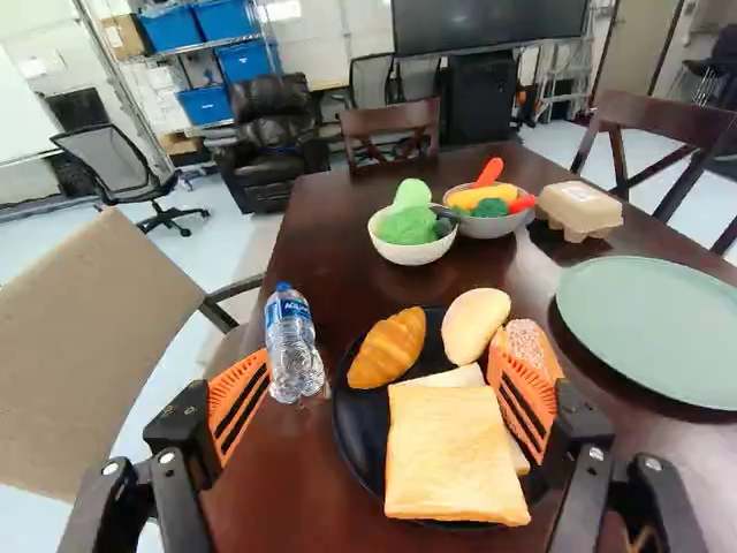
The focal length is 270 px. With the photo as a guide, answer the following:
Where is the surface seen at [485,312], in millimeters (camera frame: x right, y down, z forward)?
(129, 30, 332)

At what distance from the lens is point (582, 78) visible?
3537 mm

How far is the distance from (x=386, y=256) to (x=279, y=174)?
212.4 centimetres

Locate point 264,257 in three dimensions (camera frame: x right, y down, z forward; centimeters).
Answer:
(-81.5, -21.5, 194.1)

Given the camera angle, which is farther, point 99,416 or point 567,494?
point 99,416

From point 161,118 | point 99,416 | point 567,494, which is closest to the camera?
point 567,494

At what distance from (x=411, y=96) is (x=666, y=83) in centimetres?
367.4

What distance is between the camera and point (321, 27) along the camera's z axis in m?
2.912

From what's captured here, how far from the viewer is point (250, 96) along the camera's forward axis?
2349 mm

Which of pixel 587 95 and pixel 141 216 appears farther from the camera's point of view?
pixel 587 95

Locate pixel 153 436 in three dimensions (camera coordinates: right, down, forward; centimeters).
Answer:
(-8.4, 5.5, 10.0)

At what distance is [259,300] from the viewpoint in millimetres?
475

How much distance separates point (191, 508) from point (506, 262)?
1.677ft

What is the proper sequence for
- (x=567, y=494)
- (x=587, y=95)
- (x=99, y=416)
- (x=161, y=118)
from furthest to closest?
(x=587, y=95) → (x=161, y=118) → (x=99, y=416) → (x=567, y=494)

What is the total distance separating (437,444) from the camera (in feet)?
0.811

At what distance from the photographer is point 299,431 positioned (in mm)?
304

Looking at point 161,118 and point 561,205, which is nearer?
point 561,205

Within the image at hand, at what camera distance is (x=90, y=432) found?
43.1cm

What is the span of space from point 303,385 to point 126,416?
1.422 feet

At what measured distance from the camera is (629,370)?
12.00 inches

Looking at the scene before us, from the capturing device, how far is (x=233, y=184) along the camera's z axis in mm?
2236

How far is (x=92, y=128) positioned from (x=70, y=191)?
2.878m

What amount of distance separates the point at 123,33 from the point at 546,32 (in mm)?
3715
